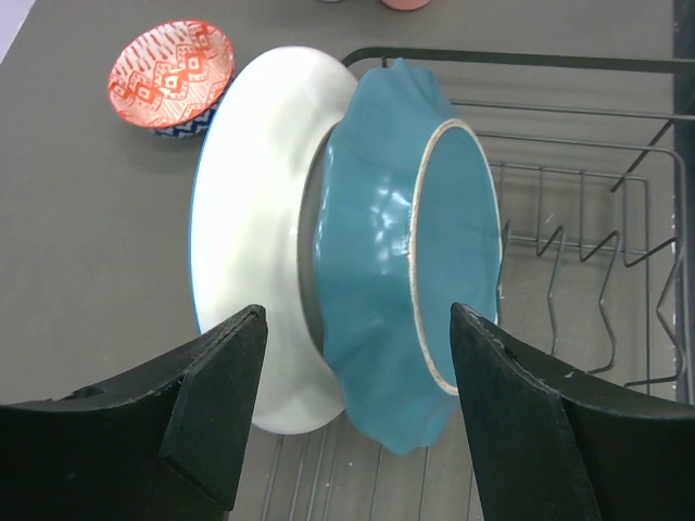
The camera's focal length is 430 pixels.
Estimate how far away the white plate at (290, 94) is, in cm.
18.4
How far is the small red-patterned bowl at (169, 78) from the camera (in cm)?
39.7
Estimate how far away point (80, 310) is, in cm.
37.1
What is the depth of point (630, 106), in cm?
36.2
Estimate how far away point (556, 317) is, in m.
0.314
